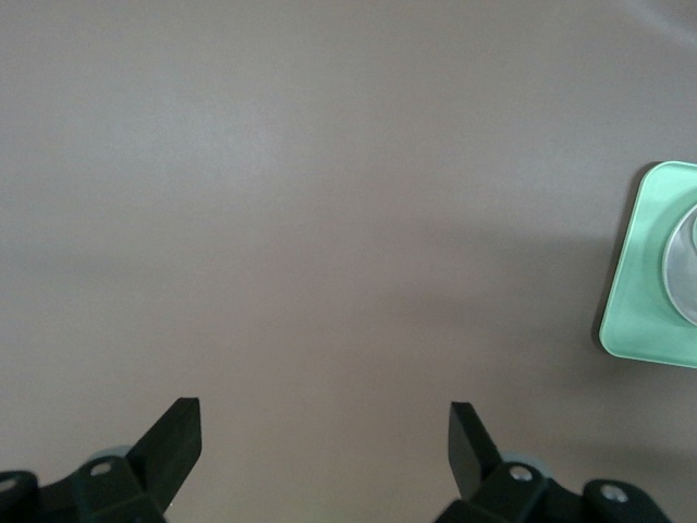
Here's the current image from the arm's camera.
From the viewpoint of this photo, the point at (x=425, y=349) is 0.586 m away.
The z-distance from the camera to the point at (x=552, y=372) is 0.592 m.
The distance separating the point at (x=54, y=290) and the point at (x=204, y=453) is roughly 0.311 m.
The point at (x=204, y=453) sits 0.615 m from the camera.
As the crow flies, the point at (x=374, y=61) to the point at (x=552, y=372) is 0.483 m.
Taking depth into account, the point at (x=425, y=349) and the point at (x=131, y=206) are 0.439 m apart.
